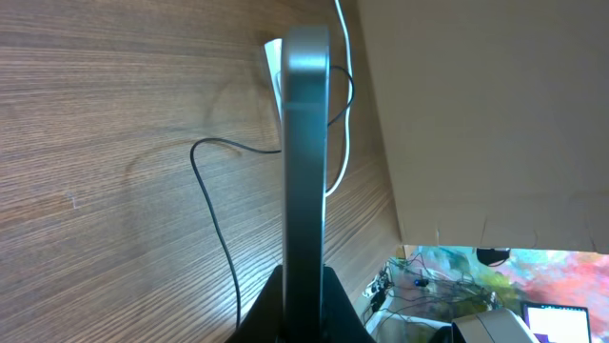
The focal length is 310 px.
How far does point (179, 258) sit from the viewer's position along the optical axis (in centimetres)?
39.2

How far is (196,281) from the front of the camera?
1.337 feet

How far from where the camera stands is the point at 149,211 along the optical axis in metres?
0.368

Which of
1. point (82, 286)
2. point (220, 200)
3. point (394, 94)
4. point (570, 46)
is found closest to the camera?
point (82, 286)

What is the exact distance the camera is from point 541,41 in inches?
25.36

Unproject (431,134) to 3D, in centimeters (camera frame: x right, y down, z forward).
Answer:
(33.6, -10.0, 82.0)

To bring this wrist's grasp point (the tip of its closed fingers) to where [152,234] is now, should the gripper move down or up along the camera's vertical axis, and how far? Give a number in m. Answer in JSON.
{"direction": "down", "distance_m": 0.041}

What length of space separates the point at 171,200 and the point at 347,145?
0.450 meters

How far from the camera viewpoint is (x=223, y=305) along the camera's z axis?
1.435ft

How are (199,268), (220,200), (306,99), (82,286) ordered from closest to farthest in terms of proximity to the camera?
(306,99) < (82,286) < (199,268) < (220,200)

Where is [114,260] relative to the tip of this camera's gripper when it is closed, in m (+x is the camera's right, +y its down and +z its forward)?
(-0.207, 0.062, 0.239)

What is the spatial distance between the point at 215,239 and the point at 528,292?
7.649 ft

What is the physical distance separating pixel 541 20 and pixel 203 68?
0.689m

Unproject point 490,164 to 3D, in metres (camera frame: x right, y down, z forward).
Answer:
(0.460, -0.020, 0.761)

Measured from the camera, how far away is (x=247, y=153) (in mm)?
494

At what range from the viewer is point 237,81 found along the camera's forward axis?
0.490 m

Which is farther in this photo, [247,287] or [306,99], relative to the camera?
[247,287]

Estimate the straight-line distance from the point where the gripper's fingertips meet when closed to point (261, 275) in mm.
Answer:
428

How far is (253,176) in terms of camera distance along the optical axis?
501mm

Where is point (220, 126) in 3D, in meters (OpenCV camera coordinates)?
(-0.126, -0.068, 0.457)

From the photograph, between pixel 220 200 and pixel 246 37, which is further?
pixel 246 37

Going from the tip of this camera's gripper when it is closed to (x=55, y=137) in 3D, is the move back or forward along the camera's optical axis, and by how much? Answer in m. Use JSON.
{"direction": "forward", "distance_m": 0.207}

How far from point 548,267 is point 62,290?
2.394m

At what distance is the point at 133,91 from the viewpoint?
1.195 ft

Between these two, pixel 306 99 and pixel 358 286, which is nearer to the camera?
pixel 306 99

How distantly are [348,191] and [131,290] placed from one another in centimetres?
49.2

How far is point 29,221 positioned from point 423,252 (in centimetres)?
242.4
